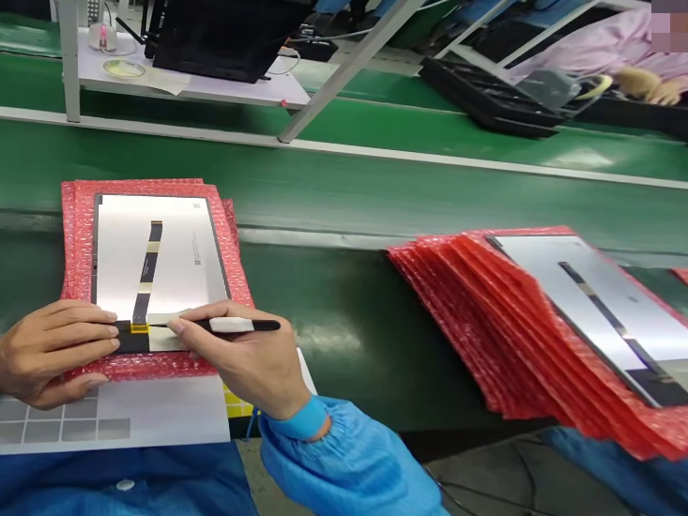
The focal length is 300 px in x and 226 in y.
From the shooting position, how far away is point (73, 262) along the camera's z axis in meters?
0.239

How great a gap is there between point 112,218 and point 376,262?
46.3 cm

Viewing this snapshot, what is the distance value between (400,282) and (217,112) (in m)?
0.660

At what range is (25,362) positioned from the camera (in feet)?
0.505

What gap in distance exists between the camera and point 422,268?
2.051ft

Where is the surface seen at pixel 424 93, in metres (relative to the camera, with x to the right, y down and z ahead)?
(0.305, -0.878, 1.558)

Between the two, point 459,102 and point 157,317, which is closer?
point 157,317

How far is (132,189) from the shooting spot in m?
0.311

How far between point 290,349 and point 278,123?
30.05 inches

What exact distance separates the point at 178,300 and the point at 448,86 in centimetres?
146.5

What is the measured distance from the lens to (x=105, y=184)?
11.41 inches

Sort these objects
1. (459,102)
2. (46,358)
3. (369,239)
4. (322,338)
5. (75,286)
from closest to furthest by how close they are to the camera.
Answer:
(46,358) → (75,286) → (322,338) → (369,239) → (459,102)

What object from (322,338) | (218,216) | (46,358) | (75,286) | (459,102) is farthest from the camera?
(459,102)

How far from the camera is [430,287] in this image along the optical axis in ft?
2.045

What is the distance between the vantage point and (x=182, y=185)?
1.184 ft

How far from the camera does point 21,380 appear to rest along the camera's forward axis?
0.512ft

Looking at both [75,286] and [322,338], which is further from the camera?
[322,338]

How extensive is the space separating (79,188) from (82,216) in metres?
0.055

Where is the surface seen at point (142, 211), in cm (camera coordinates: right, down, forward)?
(-20.2, -6.8, 30.8)

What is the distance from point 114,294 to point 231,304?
0.119 metres

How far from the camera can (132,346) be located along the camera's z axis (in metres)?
0.250

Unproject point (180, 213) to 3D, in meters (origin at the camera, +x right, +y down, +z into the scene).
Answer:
(-0.165, -0.066, 0.337)
